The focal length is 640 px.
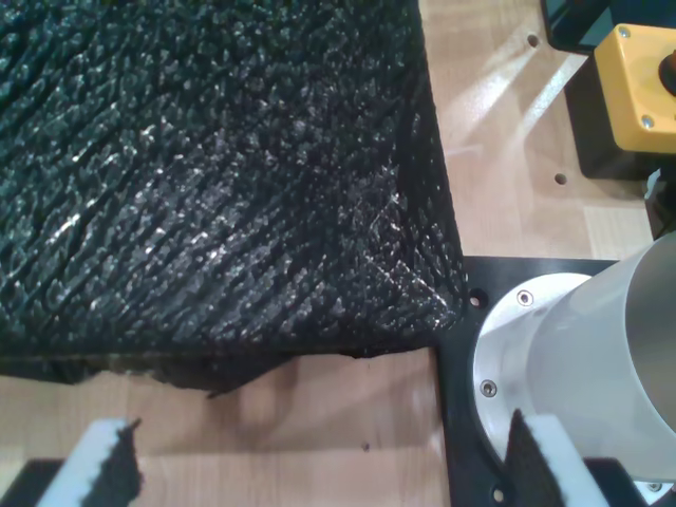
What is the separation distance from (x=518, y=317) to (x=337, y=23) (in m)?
0.17

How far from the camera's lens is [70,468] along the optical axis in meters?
0.11

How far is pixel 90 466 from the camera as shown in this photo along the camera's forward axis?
0.360 ft

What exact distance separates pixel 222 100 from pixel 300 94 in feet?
0.11

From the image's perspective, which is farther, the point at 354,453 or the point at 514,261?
the point at 514,261

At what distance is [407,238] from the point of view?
0.25 m

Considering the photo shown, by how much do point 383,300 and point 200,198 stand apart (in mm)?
77

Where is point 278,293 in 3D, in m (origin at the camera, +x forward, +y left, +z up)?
(0.227, 0.022, -0.012)

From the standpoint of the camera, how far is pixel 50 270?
8.35 inches

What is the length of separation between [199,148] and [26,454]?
0.16 meters

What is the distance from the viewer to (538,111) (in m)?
0.41

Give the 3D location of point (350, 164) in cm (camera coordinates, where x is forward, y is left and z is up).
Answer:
(25.7, -0.4, 3.8)

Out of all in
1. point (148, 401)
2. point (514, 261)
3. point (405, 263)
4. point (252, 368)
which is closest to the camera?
point (405, 263)

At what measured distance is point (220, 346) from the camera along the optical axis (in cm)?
22.1

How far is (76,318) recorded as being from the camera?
0.689 ft

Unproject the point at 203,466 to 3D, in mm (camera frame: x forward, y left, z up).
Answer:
(297, 62, -95)

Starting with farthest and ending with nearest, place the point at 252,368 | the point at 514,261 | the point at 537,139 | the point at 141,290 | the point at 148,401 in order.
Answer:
1. the point at 537,139
2. the point at 514,261
3. the point at 148,401
4. the point at 252,368
5. the point at 141,290

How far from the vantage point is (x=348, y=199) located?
0.25 m

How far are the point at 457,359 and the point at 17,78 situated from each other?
23.4cm

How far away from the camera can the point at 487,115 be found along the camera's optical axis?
39.8 centimetres

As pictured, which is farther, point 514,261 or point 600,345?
point 514,261

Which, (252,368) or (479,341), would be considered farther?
(479,341)
